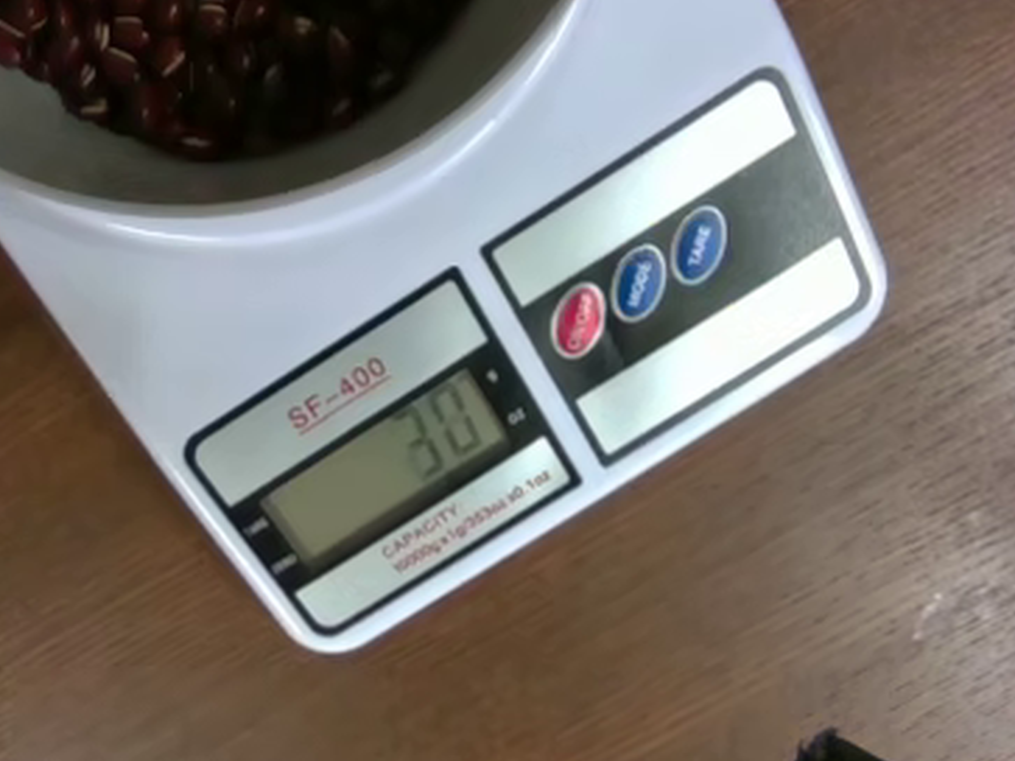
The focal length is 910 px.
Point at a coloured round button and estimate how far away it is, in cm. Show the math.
Pixel: (636, 283)
Opposite edges: (640, 247), (640, 320)
Size in pixels = 320 - 247 = 73 px
True size ~ 1.5 cm
Depth = focal length * true size / size in pixels = 910 * 1.5 / 73 = 18.7 cm
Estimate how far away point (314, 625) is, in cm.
20.3
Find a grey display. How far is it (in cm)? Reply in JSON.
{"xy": [409, 485], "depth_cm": 19.7}
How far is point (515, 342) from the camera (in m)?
0.19
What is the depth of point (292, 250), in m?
0.18
